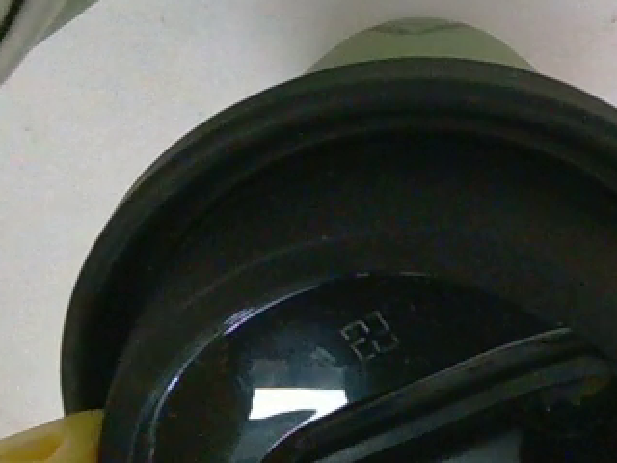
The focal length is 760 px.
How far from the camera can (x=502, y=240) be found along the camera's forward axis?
0.067 m

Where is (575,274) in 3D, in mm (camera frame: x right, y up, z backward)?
(24, -4, -67)

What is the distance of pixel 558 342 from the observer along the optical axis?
70 millimetres

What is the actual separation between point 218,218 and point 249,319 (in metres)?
0.013

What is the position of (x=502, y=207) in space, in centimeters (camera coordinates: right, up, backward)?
(1.9, 0.2, -7.1)

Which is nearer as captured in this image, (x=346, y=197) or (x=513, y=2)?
(x=346, y=197)

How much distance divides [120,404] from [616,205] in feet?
0.183

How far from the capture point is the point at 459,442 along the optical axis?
7.6 cm

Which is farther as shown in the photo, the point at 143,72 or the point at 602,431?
the point at 143,72

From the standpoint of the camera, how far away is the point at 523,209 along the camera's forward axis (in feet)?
0.234

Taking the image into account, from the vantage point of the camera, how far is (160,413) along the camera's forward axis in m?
0.081

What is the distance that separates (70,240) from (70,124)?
0.034 meters

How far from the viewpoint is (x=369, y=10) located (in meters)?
0.179

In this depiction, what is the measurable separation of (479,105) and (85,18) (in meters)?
0.139

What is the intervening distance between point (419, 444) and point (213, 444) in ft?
0.070

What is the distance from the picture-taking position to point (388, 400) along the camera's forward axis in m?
0.076

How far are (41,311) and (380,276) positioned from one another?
18.1 cm

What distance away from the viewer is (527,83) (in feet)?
0.254

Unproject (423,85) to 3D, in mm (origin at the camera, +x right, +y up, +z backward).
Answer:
(12, 15, -77)

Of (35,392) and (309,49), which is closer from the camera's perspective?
(309,49)

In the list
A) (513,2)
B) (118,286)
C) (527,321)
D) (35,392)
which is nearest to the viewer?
(527,321)

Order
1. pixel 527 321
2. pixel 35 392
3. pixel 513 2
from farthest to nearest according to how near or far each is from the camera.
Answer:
pixel 35 392
pixel 513 2
pixel 527 321

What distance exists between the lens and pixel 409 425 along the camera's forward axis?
0.075 metres
